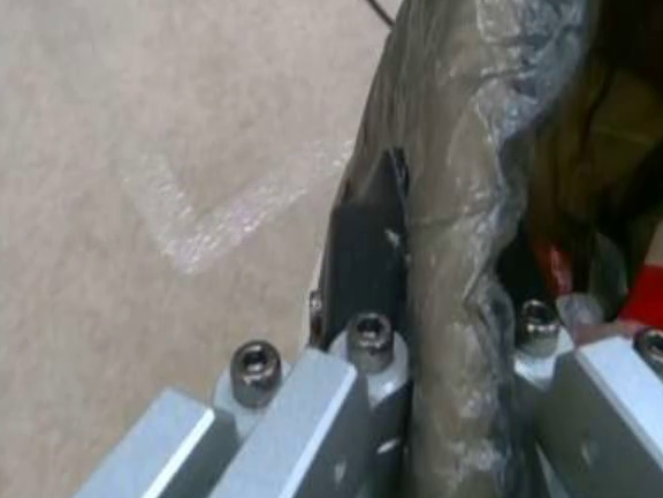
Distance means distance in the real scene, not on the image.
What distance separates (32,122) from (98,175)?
115mm

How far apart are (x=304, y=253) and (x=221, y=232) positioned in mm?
86

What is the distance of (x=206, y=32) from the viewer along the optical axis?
0.695 m

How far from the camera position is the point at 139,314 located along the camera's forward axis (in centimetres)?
52.8

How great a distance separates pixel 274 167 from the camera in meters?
0.594

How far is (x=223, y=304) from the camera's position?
1.726 feet

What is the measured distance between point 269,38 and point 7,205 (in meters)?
0.323

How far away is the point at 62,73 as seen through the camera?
68.1cm

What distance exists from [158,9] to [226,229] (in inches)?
11.69

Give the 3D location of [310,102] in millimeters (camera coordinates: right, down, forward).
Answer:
(-23, -125, 631)

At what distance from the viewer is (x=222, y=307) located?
1.722ft

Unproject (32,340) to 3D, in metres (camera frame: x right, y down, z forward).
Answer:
(-0.273, 0.062, 0.525)

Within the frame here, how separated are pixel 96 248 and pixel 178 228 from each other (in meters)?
0.083

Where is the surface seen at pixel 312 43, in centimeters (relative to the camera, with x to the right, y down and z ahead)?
(-2.2, -18.8, 67.4)

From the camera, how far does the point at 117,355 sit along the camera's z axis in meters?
0.511

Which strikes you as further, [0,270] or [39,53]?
[39,53]

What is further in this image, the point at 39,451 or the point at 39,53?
the point at 39,53

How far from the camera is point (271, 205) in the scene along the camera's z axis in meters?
0.573

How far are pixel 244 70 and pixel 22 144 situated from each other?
0.258m

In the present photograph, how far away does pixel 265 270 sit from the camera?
54.0cm
